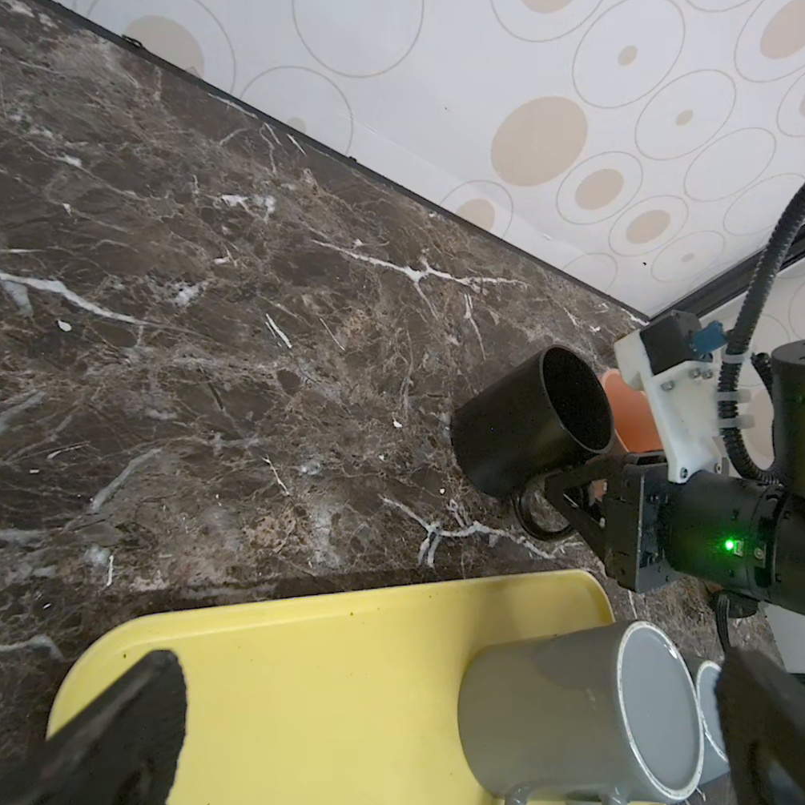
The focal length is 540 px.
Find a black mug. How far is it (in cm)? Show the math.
Pixel: (523, 422)
Opposite edges: (482, 493), (609, 403)
Size in pixels = sqrt((609 - 482)**2 + (493 - 403)**2) = 156 px
True size ~ 11.8 cm
Depth = focal length * true size / size in pixels = 540 * 11.8 / 156 = 40.8 cm
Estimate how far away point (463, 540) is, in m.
0.391
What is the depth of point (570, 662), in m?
0.286
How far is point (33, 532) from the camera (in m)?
0.232
